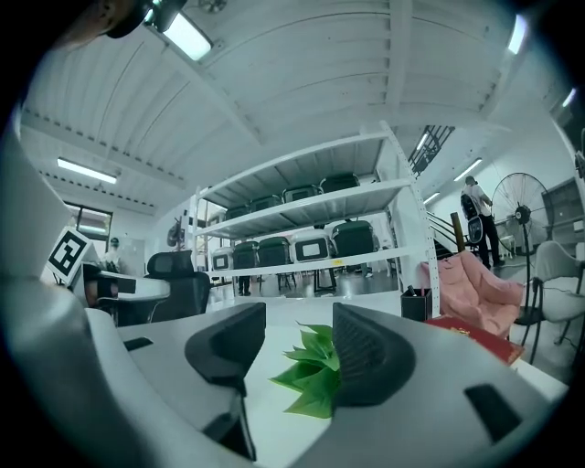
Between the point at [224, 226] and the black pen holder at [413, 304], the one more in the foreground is the black pen holder at [413, 304].
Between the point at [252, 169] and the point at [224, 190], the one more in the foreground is the point at [252, 169].
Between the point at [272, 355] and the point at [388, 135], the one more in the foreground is the point at [272, 355].
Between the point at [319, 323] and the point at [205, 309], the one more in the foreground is the point at [205, 309].
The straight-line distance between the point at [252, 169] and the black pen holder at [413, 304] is 137.8 cm.
